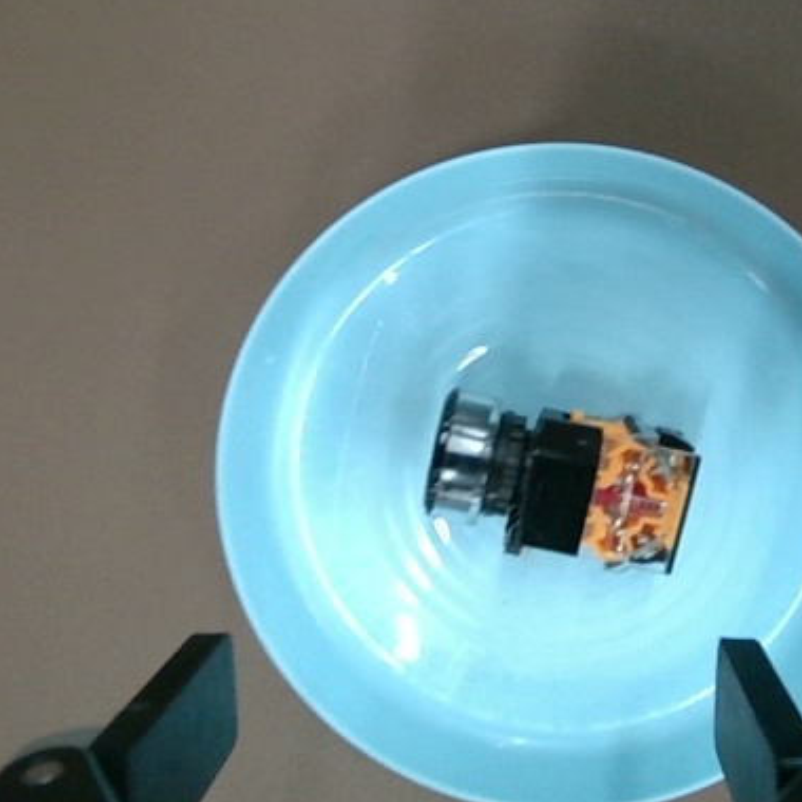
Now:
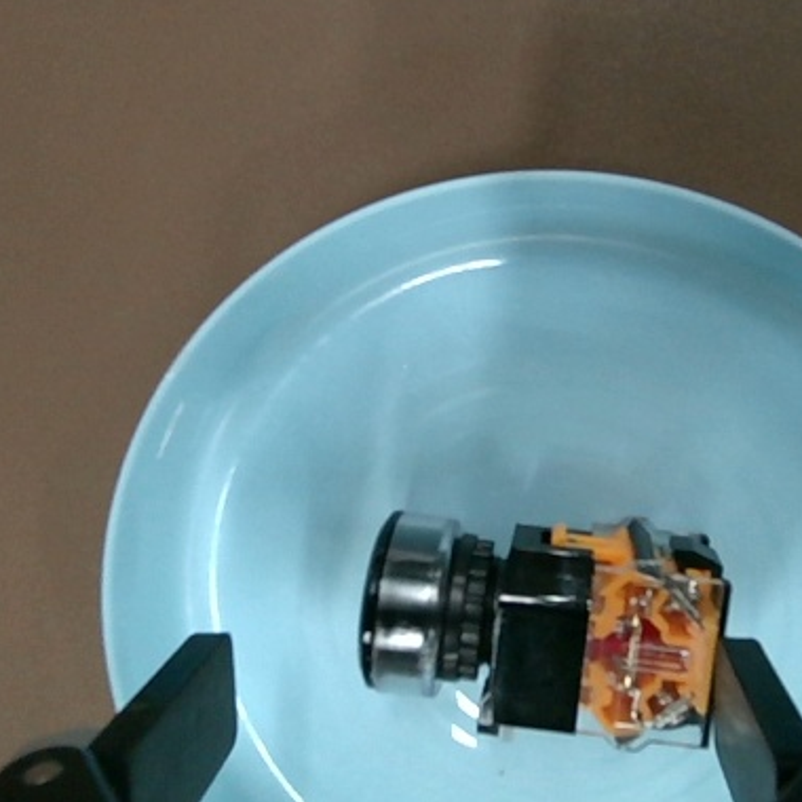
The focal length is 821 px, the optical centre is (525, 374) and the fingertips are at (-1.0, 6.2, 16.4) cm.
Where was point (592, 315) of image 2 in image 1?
[606, 256]
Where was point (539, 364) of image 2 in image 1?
[564, 290]
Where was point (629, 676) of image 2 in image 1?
[621, 518]
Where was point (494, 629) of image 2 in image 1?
[524, 478]
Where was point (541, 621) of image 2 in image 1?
[561, 473]
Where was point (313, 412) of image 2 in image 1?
[388, 319]
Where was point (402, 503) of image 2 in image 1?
[459, 385]
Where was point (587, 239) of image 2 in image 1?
[605, 197]
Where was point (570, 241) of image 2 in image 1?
[591, 198]
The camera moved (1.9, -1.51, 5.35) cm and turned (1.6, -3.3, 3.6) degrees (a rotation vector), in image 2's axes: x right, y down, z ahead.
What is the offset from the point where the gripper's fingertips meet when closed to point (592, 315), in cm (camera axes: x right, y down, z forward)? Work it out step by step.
Match in image 1: (606, 256)
Lens distortion: small
Without the rotation = (606, 256) rotated by (-1.6, 3.3, -3.6) degrees = (647, 272)
Shift in x = 647 - 592 = 55 px
Pixels from centre = 647 - 525 = 122 px
Depth = (focal length · move right - pixels from centre · move ahead) / shift = (821 · 1.9 - 122 · 5.35) / 55 = (1559.9 - 652.7) / 55 = 907.2 / 55 = 16.5 cm
Right of the camera = (x - centre x) · depth / focal length = (592 - 525) · 16.5 / 821 = 1.3 cm
Down from the camera = (y - centre y) · depth / focal length = (315 - 374) · 16.5 / 821 = -1.2 cm
Offset = (right, down, depth) - fingertips = (1.3, -1.2, 16.5) - (-1.0, 6.2, 16.4) = (2.3, -7.4, 0.1) cm
Is that point where the fingertips would close? no
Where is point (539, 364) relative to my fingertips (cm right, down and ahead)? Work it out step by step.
Match in image 1: (564, 290)
Lens distortion: small
Without the rotation = (564, 290) rotated by (-1.6, 3.3, -3.6) degrees = (607, 309)
Shift in x = 607 - 539 = 68 px
Pixels from centre = 607 - 525 = 82 px
Depth = (focal length · move right - pixels from centre · move ahead) / shift = (821 · 1.9 - 82 · 5.35) / 68 = (1559.9 - 438.7) / 68 = 1121.2 / 68 = 16.5 cm
Right of the camera = (x - centre x) · depth / focal length = (539 - 525) · 16.5 / 821 = 0.3 cm
Down from the camera = (y - centre y) · depth / focal length = (364 - 374) · 16.5 / 821 = -0.2 cm
Offset = (right, down, depth) - fingertips = (0.3, -0.2, 16.5) - (-1.0, 6.2, 16.4) = (1.3, -6.4, 0.1) cm
Is that point where the fingertips would close? no
